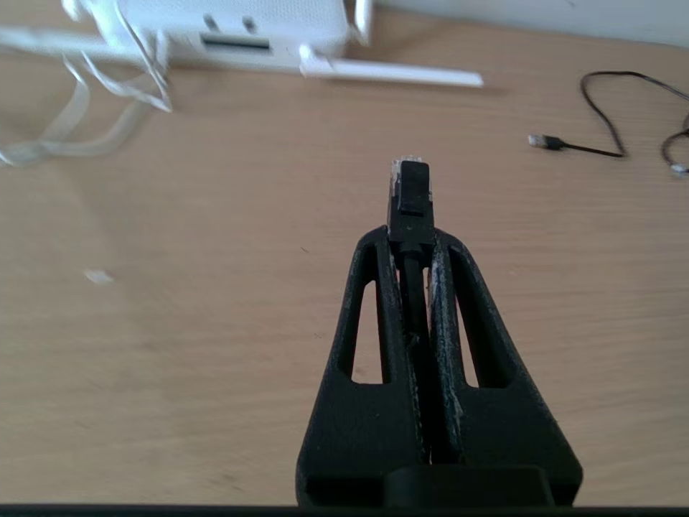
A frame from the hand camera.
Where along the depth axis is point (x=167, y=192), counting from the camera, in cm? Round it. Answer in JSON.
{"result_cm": 32}
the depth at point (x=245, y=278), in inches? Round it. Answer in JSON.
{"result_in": 12}
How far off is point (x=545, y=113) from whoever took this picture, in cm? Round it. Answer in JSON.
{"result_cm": 45}
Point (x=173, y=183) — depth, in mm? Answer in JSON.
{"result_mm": 328}
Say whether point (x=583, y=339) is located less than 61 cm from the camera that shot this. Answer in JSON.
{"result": true}
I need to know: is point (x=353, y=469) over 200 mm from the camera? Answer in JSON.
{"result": false}
